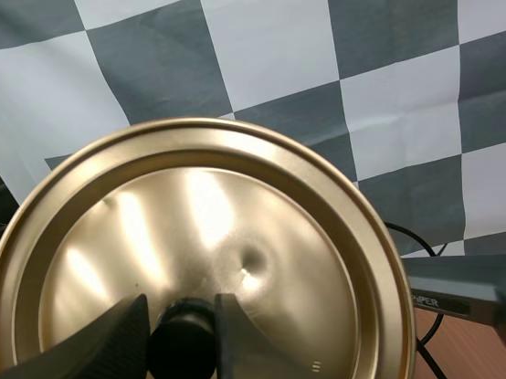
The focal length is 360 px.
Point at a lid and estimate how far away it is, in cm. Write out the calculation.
Position in the image: (173, 209)
Edges: (5, 234), (408, 286)
Apparent size = √((408 - 5)² + (286 - 234)²) = 406 px
Physical size ≈ 16.8 cm
Depth = focal length × physical size / apparent size = 360 × 16.8 / 406 = 14.9 cm
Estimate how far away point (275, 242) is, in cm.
15.4
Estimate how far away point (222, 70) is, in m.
0.497
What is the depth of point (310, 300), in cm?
15.2
